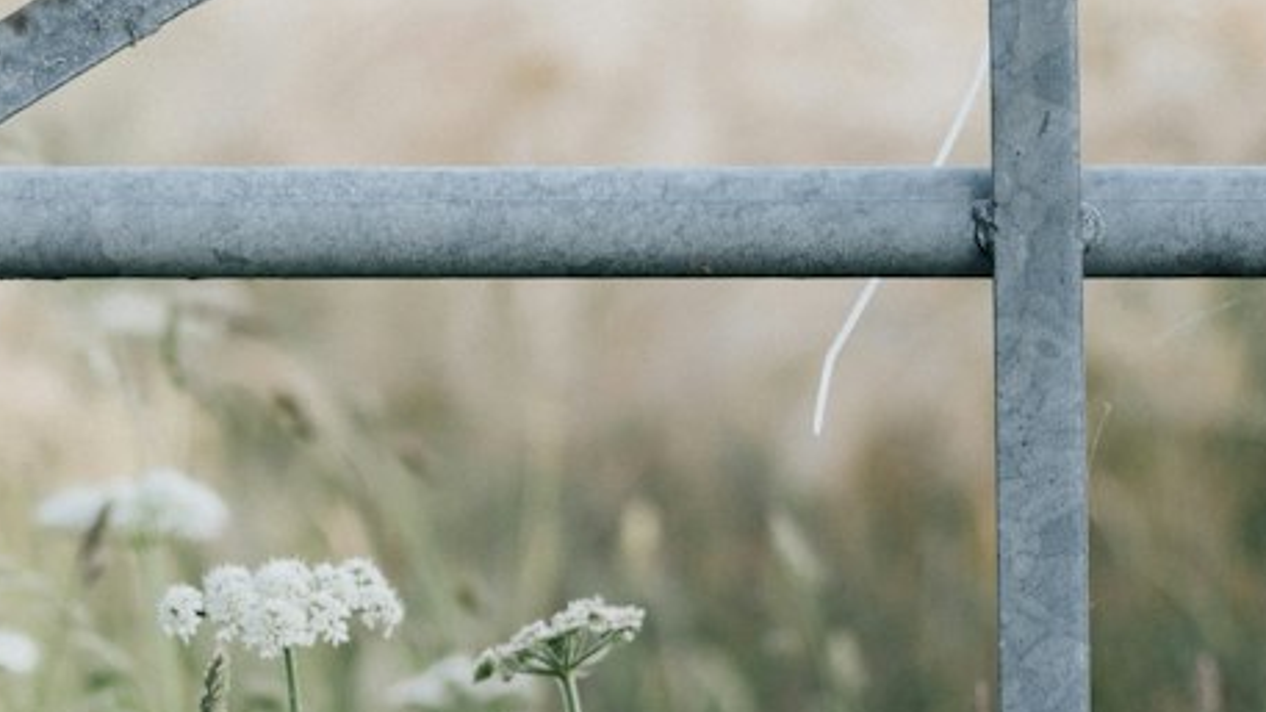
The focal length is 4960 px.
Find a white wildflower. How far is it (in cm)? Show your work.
Position in the image: (283, 602)
Endpoints: (162, 613), (397, 597)
Size in the image = sqrt((397 - 162)**2 + (613 - 597)**2) = 236 px
True size ~ 9.0 cm
Distance from the camera = focal length * true size / size in the image = 4960 * 9.0 / 236 = 189.2 cm
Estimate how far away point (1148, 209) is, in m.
1.750
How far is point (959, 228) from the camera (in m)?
1.750
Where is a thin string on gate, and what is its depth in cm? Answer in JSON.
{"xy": [984, 56], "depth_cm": 183.3}
